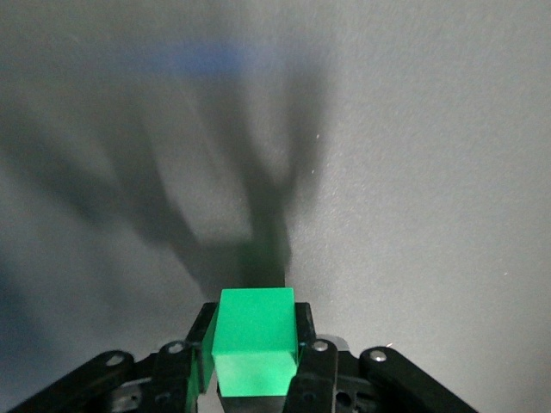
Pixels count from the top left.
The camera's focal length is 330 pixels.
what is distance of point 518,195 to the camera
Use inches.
Roughly 6.0in.
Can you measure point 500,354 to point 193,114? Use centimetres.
Approximately 24.4cm.
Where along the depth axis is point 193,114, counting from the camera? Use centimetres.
It's roughly 12.4cm from the lens.
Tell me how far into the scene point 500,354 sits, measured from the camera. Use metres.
The depth is 0.221m.
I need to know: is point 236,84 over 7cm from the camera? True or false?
True.
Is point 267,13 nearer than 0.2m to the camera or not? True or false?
True.
